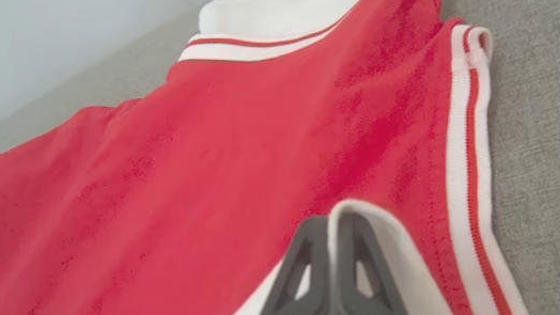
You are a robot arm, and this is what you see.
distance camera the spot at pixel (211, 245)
The range from the camera to the spot at pixel (211, 245) is 22.8 cm.

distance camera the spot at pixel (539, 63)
The range from the camera to the spot at pixel (539, 63) is 18.3 cm.

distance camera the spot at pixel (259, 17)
The range from the camera to the spot at pixel (259, 17) is 30.9 cm.

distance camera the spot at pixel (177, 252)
The range from the camera to the spot at pixel (177, 252) is 23.8 cm.

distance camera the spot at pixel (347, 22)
The range from the camera to the spot at pixel (347, 22) is 23.1 cm.

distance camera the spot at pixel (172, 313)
The range from the camera to the spot at pixel (172, 313) is 22.0 cm.

